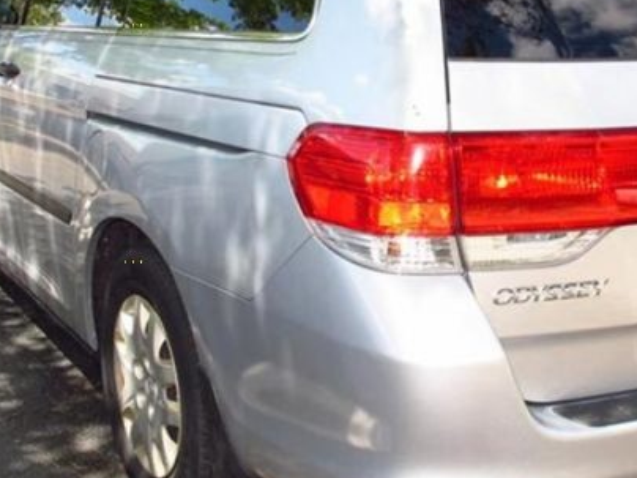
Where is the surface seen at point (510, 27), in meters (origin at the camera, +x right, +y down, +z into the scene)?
(0.39, -0.43, 2.06)

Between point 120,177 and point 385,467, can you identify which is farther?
point 120,177

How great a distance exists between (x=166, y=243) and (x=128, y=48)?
2.21 ft

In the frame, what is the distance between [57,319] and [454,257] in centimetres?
214

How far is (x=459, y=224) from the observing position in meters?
1.99

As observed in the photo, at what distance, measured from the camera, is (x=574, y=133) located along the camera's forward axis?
2006 millimetres

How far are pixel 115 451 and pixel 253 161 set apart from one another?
4.93ft

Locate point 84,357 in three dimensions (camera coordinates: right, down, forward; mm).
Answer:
(-790, 400, 3671)

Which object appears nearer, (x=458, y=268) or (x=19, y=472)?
(x=458, y=268)

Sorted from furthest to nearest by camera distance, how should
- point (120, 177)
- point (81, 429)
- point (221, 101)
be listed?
point (81, 429) → point (120, 177) → point (221, 101)

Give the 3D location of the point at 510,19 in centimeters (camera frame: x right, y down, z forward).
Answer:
(39, -45, 207)

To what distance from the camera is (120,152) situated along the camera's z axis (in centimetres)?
292

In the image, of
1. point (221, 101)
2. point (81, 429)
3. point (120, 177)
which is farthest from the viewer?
point (81, 429)

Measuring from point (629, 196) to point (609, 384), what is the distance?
41 centimetres

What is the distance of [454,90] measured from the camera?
1.98 meters

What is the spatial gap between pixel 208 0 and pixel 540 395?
137 centimetres

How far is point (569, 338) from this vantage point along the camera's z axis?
2.08 metres

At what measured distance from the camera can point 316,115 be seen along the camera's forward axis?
215cm

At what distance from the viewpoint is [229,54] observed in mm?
2510

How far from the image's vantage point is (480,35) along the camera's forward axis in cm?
204

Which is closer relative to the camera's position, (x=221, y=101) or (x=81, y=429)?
(x=221, y=101)

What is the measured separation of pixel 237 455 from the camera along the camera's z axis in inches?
100

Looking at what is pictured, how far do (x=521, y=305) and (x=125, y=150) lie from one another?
52.0 inches
